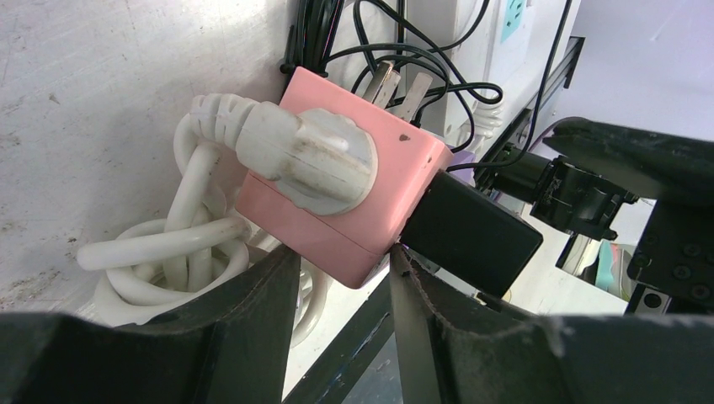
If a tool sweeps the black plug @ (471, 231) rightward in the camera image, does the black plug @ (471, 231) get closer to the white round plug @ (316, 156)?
no
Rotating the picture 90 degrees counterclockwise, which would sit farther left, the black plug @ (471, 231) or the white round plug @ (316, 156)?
the white round plug
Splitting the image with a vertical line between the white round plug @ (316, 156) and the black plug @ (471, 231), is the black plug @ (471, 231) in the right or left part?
right
